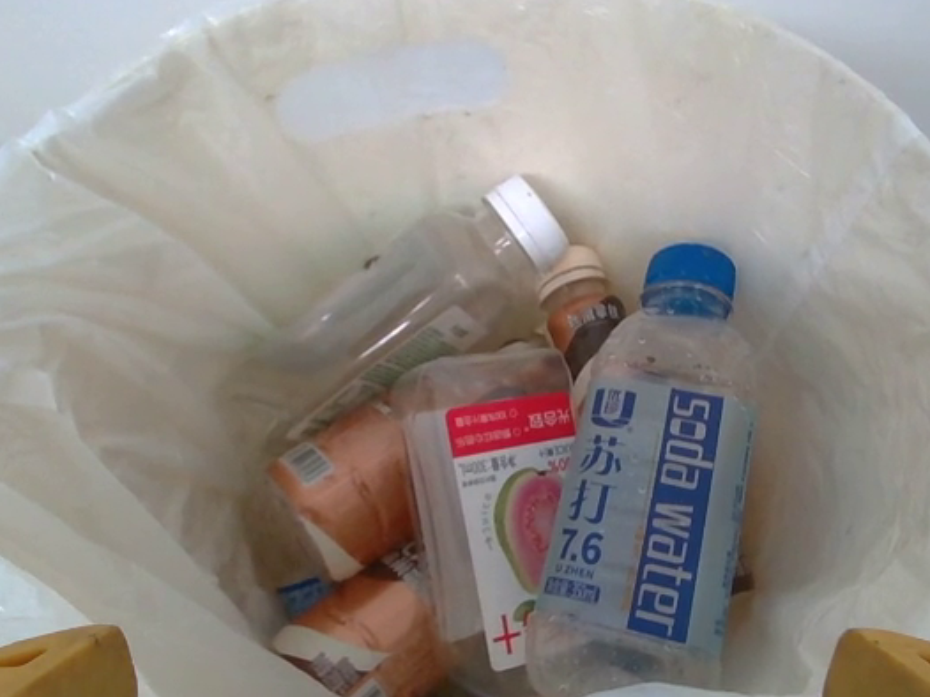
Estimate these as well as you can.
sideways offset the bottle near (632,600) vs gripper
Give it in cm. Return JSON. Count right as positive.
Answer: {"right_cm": 4.2}
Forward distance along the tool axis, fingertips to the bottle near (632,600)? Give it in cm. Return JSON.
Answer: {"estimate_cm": 7.9}
